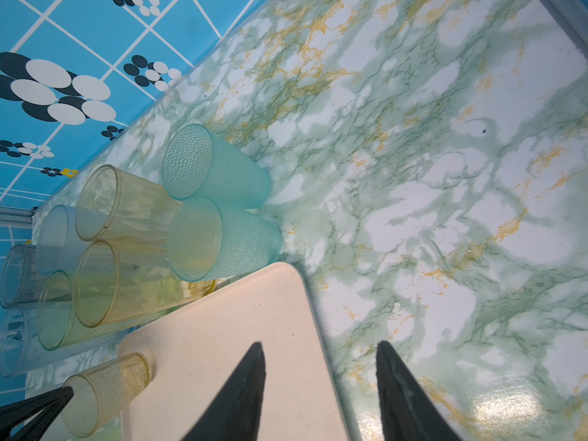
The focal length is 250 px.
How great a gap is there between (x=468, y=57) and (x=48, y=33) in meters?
0.624

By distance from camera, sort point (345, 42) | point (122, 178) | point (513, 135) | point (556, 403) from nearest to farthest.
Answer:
point (556, 403)
point (513, 135)
point (122, 178)
point (345, 42)

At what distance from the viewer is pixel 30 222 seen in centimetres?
81.4

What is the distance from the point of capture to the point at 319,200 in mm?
315

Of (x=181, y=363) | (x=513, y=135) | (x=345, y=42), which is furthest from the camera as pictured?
(x=181, y=363)

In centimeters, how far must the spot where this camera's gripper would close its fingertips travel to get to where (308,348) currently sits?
21.9

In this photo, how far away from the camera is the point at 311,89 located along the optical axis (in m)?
0.342

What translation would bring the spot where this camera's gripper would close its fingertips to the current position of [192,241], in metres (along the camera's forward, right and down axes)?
(0.158, -0.107, -0.029)

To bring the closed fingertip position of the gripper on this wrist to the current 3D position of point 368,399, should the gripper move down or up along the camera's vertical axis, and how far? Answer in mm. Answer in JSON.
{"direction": "down", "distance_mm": 127}

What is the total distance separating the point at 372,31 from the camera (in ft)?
1.006

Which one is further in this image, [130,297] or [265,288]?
[265,288]

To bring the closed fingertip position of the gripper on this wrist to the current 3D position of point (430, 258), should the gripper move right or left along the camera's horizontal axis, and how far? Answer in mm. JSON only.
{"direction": "right", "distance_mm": 131}

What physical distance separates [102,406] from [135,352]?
9.9 cm

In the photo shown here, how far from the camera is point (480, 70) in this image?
23.7 cm

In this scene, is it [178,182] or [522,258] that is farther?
[178,182]

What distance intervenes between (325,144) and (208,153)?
0.478 ft

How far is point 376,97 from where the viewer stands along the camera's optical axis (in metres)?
0.292

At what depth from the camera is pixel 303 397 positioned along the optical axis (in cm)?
29.0

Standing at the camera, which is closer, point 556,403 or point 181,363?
point 556,403

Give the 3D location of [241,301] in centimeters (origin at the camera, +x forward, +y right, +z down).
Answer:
(35.3, -6.9, 10.5)

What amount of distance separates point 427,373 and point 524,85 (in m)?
0.281

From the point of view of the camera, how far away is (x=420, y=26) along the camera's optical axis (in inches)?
10.83

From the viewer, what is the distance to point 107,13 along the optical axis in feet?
1.394

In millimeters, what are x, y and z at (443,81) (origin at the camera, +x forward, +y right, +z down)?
(255, 165, -145)

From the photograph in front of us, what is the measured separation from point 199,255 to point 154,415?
324mm

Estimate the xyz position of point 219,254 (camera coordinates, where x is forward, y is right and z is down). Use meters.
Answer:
(0.235, -0.066, 0.028)

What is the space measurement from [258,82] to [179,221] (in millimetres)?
252
